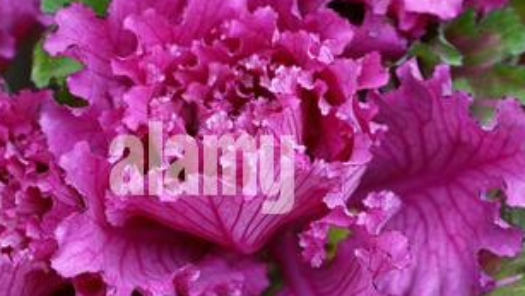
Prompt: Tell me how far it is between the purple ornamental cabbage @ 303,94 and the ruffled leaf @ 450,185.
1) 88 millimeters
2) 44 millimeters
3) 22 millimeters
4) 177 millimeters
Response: 1

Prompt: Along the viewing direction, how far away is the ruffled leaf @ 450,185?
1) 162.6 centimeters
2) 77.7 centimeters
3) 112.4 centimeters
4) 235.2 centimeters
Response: 2

